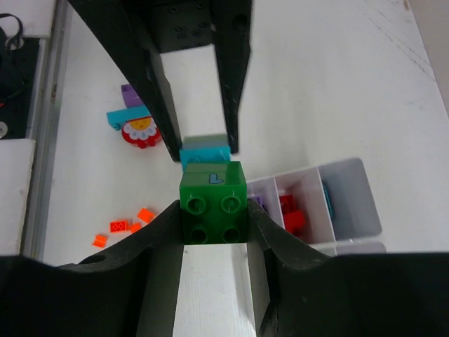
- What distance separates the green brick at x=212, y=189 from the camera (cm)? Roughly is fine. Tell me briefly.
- Relative to the camera, the green brick at x=212, y=189 sits at a depth of 13 centimeters.
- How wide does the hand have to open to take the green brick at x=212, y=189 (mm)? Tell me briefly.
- The physical width of the green brick at x=212, y=189 comes out to 31 millimeters.
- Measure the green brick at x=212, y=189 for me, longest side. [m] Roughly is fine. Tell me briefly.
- The object referred to as the green brick at x=212, y=189 is roughly 0.04 meters long.
